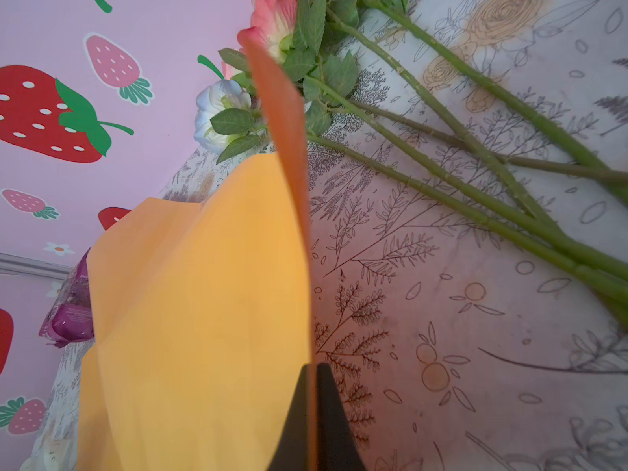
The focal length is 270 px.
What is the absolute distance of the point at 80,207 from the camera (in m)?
0.62

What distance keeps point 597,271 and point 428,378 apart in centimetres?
7.8

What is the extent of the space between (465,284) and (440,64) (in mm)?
143

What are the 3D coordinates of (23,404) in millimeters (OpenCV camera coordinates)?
(-679, 369, 636)

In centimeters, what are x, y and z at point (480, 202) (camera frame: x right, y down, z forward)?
(8.4, -1.6, 13.2)

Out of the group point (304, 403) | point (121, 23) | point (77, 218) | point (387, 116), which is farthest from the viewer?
point (77, 218)

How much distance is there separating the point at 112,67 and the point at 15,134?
0.24 m

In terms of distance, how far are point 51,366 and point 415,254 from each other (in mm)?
961

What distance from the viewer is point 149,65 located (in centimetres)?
40.2

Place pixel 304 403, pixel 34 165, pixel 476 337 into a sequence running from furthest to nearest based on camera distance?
pixel 34 165, pixel 476 337, pixel 304 403

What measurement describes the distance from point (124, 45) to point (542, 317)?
1.765 ft

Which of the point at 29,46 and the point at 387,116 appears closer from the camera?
the point at 387,116

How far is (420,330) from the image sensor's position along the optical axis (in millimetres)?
138

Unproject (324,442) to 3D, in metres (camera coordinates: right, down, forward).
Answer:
(0.002, 0.045, 0.063)

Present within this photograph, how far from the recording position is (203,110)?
327mm

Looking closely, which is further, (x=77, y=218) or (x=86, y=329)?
(x=77, y=218)

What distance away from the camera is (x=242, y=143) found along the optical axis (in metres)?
0.29

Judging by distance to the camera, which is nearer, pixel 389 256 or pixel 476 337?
pixel 476 337

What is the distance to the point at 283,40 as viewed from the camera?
28.1cm

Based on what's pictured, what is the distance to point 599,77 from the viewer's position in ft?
0.39

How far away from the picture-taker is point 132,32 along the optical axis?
1.208 ft

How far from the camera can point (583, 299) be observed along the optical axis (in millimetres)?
102

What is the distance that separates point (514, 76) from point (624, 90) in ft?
0.15
